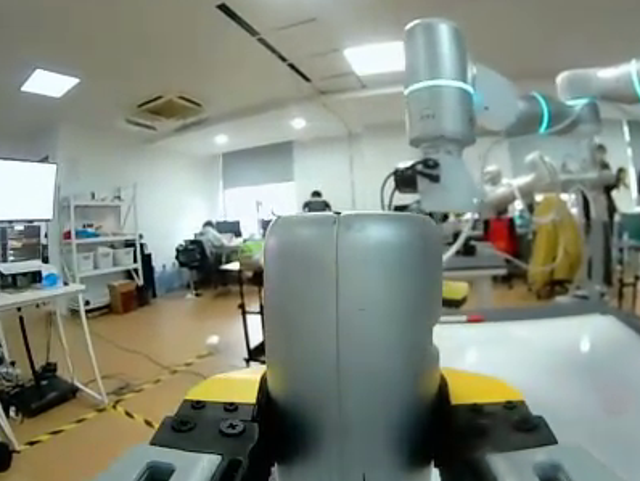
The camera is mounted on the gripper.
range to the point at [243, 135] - 506 centimeters
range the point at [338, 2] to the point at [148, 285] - 444 centimeters
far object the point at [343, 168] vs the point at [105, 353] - the point at [343, 168]
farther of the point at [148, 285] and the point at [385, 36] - the point at [148, 285]
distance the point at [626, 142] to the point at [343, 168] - 450 centimeters
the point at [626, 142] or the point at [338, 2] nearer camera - the point at [338, 2]
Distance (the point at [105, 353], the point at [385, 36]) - 375 centimeters
